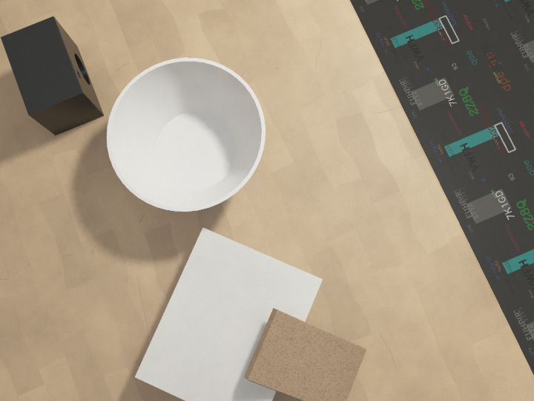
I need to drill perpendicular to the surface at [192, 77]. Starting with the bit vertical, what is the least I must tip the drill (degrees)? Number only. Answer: 66
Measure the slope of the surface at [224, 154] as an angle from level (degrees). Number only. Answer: 0
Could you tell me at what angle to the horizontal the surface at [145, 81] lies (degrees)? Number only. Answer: 74
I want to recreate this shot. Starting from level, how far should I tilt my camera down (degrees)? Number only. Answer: 79
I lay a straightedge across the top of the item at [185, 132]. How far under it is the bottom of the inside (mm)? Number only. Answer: 48
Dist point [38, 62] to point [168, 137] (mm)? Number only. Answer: 111
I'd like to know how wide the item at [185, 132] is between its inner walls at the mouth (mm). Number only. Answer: 110
